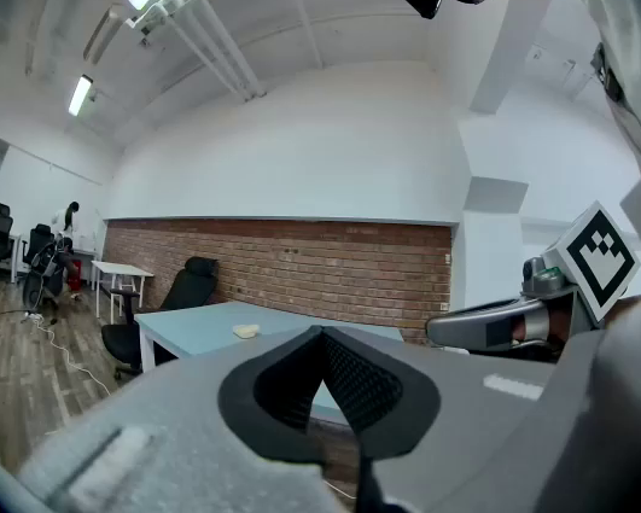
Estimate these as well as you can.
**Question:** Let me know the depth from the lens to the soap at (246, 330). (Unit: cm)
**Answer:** 74.1 centimeters

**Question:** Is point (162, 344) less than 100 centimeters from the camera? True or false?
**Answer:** true

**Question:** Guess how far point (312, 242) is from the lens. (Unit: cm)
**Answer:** 128.0 centimeters

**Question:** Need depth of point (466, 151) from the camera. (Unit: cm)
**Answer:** 74.3 centimeters

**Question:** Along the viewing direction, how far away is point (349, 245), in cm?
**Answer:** 121.4 centimeters

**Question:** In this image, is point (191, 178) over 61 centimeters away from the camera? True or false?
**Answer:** true

